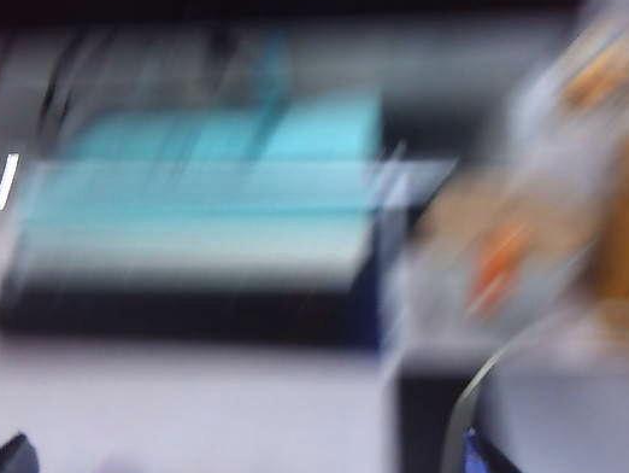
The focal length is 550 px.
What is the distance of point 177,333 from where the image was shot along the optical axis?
0.380 metres

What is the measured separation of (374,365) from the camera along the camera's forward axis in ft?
1.218

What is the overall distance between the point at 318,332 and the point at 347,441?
0.072 m

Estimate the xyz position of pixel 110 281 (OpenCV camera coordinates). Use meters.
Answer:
(-0.146, 0.032, 0.392)

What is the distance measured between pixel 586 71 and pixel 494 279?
0.164 meters

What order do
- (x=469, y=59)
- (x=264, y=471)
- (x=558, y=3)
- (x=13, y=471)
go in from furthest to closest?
(x=469, y=59) > (x=558, y=3) > (x=264, y=471) > (x=13, y=471)

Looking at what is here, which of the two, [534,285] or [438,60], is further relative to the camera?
[438,60]

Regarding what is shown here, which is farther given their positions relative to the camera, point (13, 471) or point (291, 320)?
point (291, 320)

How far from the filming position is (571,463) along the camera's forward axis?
28.1 cm

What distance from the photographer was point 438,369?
1.213 feet

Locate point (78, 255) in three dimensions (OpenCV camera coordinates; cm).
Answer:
(-17.1, 1.3, 39.5)

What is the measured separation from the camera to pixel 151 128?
1.633 feet

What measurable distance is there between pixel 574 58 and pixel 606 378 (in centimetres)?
21.3

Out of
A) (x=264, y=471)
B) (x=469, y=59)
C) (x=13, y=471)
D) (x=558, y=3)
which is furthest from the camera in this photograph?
(x=469, y=59)

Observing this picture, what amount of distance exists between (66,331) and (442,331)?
0.265 m

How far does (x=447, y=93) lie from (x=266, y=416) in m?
0.376

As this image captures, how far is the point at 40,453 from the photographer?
0.334m

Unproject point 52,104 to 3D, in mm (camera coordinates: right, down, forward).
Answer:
(-271, -137, 563)

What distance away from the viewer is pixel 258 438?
33.4 cm

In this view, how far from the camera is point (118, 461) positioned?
32.6 cm

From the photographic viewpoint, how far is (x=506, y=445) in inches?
11.50

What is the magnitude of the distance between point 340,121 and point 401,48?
0.387ft

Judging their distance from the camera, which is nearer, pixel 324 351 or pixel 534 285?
pixel 534 285
